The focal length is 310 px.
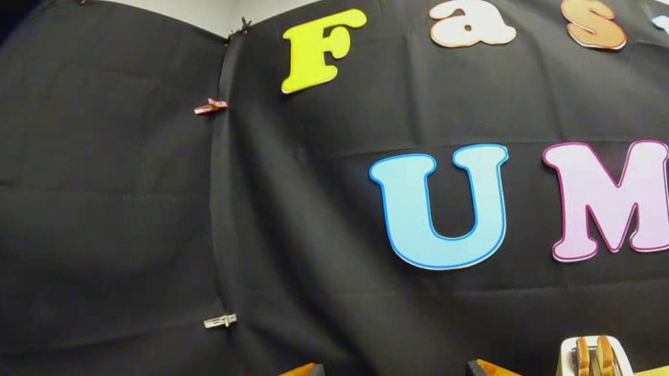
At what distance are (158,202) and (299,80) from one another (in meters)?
0.57

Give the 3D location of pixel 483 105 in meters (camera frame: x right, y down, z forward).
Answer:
(0.347, -0.240, 0.658)

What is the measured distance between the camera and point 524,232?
1.889ft

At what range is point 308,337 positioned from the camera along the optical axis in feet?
2.57

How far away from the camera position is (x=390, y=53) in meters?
0.79

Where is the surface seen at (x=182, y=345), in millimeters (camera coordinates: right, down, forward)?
(-442, 453, 659)

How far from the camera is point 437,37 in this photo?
732mm

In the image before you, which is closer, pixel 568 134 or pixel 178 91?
pixel 568 134

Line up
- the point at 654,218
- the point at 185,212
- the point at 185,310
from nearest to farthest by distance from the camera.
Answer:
the point at 654,218
the point at 185,310
the point at 185,212

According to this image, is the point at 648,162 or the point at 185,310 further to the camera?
the point at 185,310

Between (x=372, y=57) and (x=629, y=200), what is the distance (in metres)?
0.79

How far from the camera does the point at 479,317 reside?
23.21 inches

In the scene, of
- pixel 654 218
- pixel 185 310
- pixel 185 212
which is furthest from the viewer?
pixel 185 212

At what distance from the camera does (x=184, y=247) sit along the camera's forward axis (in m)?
0.79

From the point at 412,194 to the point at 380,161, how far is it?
0.12 meters

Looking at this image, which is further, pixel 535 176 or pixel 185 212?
pixel 185 212

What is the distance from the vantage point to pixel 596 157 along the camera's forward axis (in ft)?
1.69

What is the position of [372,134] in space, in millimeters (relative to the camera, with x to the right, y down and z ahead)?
(93, -157, 770)

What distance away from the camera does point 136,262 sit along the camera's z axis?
0.64 m

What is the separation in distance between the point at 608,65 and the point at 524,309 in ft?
2.53

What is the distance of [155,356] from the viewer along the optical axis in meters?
0.57

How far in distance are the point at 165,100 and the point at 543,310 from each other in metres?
1.23

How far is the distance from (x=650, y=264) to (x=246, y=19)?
1684 millimetres
